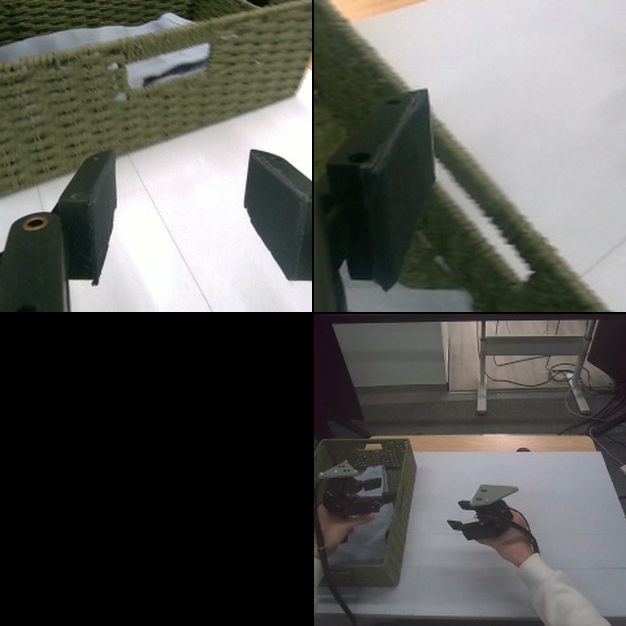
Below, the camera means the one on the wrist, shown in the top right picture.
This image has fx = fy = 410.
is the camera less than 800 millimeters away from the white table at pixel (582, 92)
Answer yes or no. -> yes
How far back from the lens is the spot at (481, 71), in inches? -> Its depth is about 14.4 inches.
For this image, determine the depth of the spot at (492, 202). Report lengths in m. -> It's 0.152 meters away.
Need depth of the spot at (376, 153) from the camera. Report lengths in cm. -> Roughly 8.1 centimeters from the viewpoint.
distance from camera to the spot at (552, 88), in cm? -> I'd say 36.2 centimeters.
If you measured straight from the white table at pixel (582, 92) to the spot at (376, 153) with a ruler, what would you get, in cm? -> The distance is about 31.3 centimeters.
